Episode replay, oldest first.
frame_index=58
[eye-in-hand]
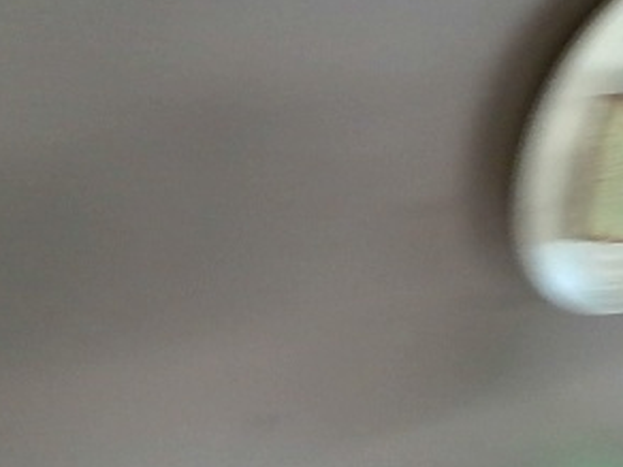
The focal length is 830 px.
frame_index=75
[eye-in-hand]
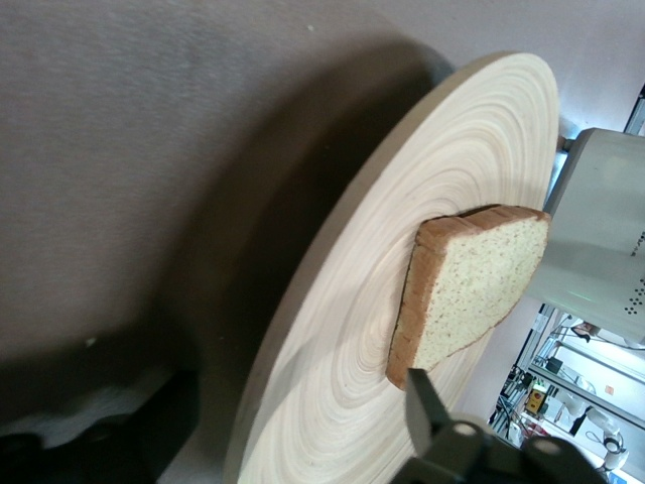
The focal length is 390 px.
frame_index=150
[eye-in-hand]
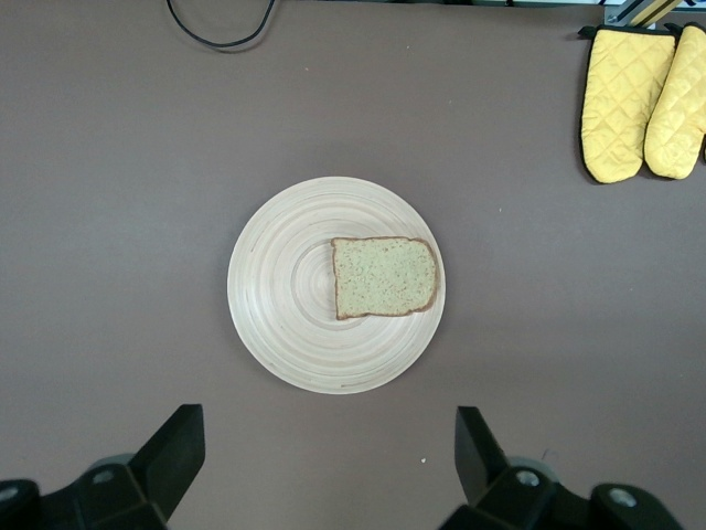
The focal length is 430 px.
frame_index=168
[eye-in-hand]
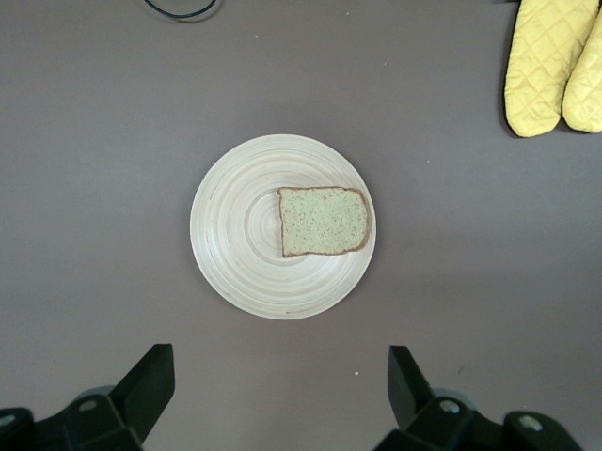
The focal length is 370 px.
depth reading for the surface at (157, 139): 61 centimetres
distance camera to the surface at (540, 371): 65 centimetres
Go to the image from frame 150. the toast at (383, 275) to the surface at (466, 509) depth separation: 50 centimetres
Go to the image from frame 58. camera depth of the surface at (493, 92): 60 centimetres
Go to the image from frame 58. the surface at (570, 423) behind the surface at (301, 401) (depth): 21 centimetres
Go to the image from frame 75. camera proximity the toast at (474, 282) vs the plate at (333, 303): the plate
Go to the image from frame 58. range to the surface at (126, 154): 47 centimetres
